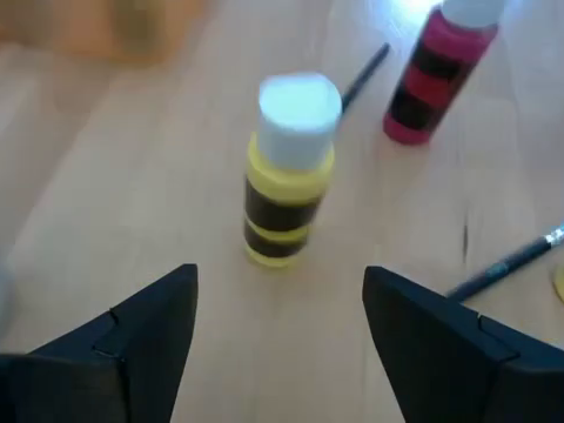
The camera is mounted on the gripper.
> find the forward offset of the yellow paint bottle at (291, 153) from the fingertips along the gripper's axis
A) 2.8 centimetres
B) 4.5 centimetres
A) 2.8 centimetres
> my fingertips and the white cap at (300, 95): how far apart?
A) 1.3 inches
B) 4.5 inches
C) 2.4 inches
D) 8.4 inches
C) 2.4 inches
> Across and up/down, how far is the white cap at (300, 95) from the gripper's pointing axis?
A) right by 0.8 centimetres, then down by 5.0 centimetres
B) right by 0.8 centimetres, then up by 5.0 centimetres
B) right by 0.8 centimetres, then up by 5.0 centimetres
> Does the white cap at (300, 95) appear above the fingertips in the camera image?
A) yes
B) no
A) yes
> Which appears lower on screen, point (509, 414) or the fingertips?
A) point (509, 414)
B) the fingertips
A) point (509, 414)
